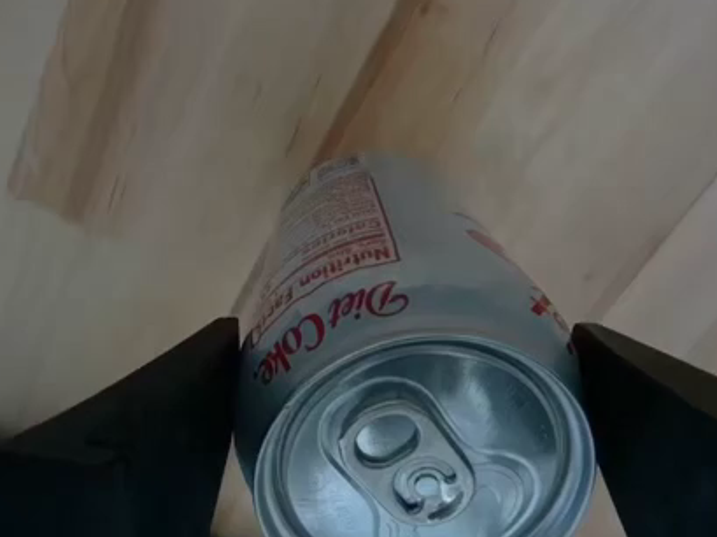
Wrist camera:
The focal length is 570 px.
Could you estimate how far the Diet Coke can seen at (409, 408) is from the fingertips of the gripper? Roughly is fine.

0.02 m

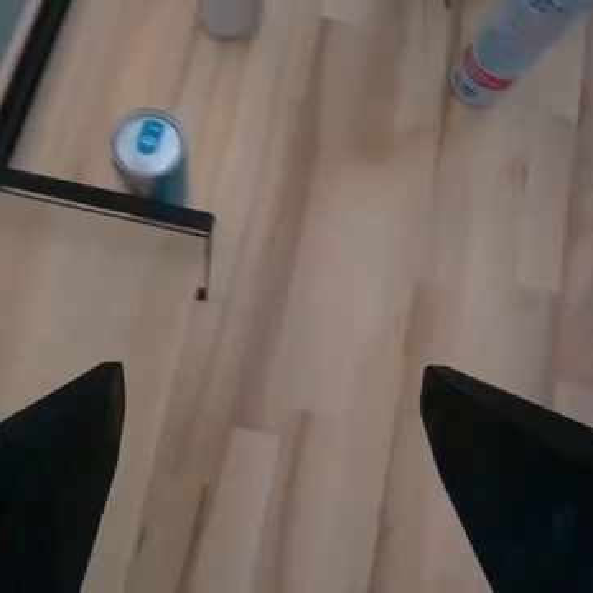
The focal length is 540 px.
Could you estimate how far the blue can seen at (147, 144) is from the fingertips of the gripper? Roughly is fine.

0.28 m

